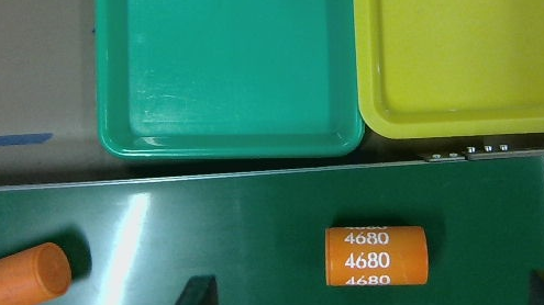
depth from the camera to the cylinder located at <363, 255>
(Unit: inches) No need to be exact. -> 16 inches
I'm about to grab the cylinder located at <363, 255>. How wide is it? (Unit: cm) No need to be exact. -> 5 centimeters
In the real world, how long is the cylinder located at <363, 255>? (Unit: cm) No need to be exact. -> 8 centimeters
